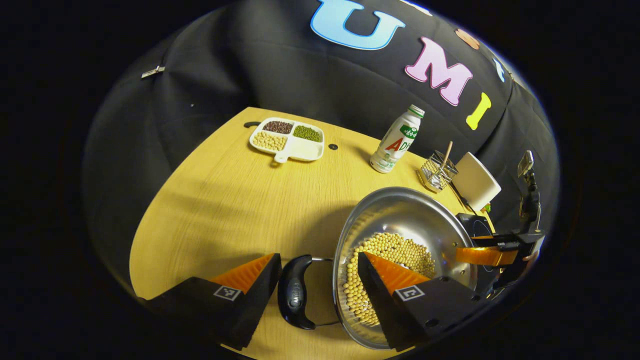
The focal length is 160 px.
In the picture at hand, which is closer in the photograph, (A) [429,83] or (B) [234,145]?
(B) [234,145]

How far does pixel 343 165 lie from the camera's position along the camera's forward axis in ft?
1.13

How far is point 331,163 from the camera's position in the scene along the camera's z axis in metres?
0.34

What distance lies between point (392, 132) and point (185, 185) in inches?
15.97

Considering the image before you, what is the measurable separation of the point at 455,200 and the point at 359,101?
0.54 meters

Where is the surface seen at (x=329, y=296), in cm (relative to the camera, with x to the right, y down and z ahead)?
(1.1, 14.9, 14.0)

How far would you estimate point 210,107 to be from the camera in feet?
1.32

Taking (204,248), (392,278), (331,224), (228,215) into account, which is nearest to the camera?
(392,278)

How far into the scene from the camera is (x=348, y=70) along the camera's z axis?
407 millimetres

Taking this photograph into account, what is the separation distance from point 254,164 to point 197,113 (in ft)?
1.43

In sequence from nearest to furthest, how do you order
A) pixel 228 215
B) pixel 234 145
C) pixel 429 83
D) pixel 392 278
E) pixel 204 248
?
pixel 392 278
pixel 204 248
pixel 228 215
pixel 234 145
pixel 429 83

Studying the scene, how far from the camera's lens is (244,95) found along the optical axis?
409 mm

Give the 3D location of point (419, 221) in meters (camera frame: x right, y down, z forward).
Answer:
(0.175, 0.078, 0.233)

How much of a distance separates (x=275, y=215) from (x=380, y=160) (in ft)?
0.92

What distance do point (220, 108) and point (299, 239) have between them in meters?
0.54

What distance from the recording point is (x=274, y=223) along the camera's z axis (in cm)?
19.1

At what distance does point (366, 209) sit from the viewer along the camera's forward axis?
7.32 inches

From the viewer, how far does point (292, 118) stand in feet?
1.50

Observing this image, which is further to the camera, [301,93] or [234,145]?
[301,93]

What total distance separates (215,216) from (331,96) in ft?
1.75

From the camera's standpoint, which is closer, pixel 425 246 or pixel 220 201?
pixel 220 201

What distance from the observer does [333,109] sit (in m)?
0.52

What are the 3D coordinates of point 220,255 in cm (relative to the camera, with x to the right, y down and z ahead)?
(-10.9, 9.0, 13.3)
